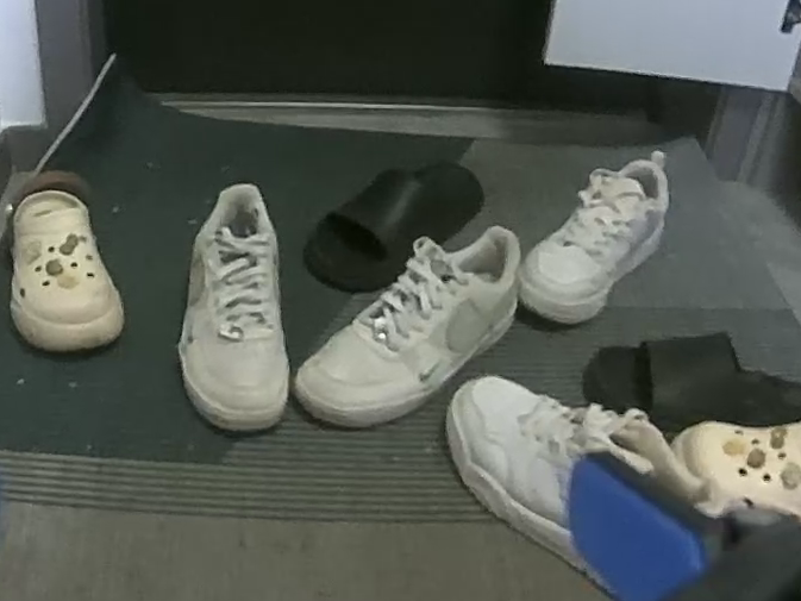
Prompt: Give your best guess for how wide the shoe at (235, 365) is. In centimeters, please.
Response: about 9.3 cm

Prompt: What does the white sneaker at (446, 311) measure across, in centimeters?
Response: about 10.5 cm

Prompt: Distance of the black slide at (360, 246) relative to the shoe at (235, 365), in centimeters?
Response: about 27.0 cm

